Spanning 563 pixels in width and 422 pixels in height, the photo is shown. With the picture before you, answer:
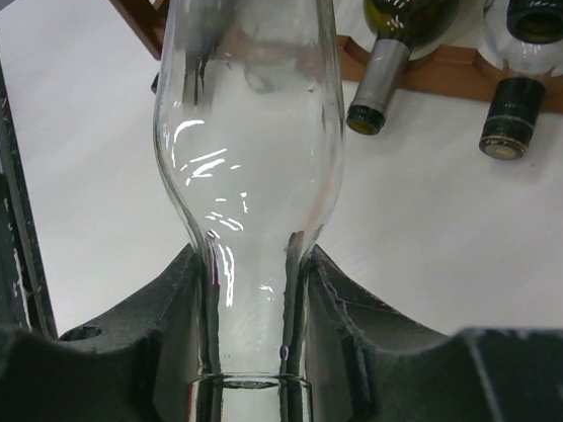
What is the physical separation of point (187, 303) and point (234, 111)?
0.053m

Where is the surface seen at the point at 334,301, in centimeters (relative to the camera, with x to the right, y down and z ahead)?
(1.1, 1.9, 9.3)

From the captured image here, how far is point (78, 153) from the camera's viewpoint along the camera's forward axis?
17.78 inches

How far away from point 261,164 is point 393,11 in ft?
0.889

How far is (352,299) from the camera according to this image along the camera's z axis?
9.5 centimetres

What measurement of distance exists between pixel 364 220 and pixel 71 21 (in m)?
0.484

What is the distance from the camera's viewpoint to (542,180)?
11.97 inches

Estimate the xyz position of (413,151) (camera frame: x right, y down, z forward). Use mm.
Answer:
(101, -46, 340)

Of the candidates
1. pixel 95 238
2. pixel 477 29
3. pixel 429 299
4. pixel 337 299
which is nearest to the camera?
pixel 337 299

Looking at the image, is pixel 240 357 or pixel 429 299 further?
pixel 429 299

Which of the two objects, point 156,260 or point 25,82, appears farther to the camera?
point 25,82

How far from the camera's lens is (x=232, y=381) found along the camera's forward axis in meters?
0.110

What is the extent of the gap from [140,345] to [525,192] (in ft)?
1.001

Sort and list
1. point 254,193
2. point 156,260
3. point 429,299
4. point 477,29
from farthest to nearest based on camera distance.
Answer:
point 156,260 > point 477,29 > point 429,299 > point 254,193

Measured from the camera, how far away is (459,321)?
283mm

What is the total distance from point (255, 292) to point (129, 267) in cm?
28.6

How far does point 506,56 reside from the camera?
12.04 inches

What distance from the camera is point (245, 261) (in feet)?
0.387

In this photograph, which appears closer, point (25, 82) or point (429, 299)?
point (429, 299)

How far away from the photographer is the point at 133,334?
0.071 meters

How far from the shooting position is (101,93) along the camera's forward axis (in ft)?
1.572

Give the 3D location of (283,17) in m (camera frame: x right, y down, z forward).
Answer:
(0.000, -0.058, 0.130)
